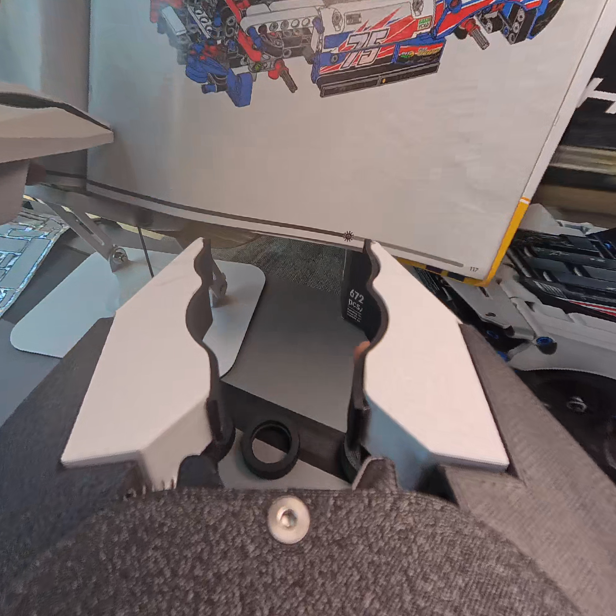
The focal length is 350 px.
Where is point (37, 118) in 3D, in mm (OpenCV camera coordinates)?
(-121, -85, 142)

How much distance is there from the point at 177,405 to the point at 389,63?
0.555ft

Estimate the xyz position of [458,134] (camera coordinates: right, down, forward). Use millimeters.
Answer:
(71, -83, 162)

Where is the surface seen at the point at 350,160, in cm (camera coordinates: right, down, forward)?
(2.1, -7.6, 17.1)

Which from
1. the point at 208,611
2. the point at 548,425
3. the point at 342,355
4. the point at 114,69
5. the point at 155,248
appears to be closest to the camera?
the point at 208,611

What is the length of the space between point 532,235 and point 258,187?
0.159 m

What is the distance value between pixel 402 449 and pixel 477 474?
1.3cm

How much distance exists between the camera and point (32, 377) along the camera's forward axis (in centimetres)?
30.6

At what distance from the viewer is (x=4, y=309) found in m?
0.354

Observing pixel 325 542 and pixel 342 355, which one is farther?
pixel 342 355

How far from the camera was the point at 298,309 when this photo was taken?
0.380 meters

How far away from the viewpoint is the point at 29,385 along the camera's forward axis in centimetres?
30.1

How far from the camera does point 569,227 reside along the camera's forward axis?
193 millimetres

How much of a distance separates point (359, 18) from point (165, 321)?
0.160 metres

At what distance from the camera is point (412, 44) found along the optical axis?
150mm

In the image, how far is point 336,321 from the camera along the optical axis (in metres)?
0.372

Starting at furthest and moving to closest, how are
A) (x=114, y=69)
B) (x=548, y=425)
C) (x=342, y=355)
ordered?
(x=342, y=355), (x=114, y=69), (x=548, y=425)

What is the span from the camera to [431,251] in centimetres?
18.5

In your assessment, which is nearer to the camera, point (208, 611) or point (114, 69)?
point (208, 611)

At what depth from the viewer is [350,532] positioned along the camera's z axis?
5.2cm

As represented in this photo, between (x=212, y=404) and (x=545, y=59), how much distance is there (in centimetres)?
19.0

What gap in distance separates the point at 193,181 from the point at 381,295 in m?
0.133
